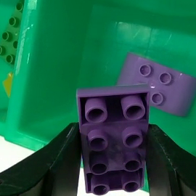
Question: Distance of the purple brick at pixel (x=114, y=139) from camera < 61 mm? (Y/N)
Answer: N.

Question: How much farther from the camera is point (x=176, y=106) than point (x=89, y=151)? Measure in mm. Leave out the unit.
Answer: 73

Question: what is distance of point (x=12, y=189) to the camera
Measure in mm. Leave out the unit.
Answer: 69

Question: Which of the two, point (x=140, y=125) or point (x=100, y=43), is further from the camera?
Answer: point (x=100, y=43)

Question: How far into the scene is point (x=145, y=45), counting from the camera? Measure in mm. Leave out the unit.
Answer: 232

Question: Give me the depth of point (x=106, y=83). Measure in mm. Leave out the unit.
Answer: 249

